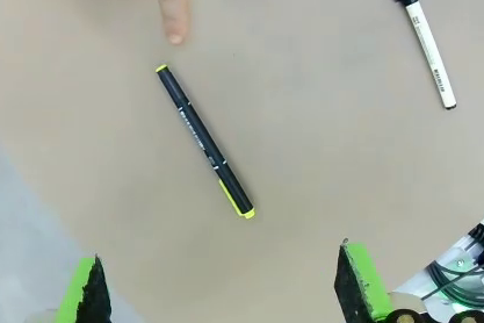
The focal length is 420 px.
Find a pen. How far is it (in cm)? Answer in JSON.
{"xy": [228, 180], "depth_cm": 31.6}
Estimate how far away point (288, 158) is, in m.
0.318
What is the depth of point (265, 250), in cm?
33.2
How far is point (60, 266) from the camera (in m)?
1.336
